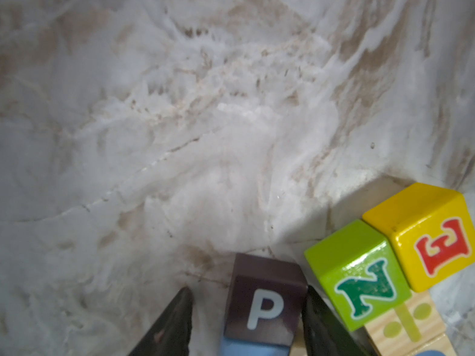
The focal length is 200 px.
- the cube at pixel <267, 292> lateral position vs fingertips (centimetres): right by 0.7
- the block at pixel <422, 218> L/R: right
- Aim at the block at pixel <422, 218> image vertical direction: up
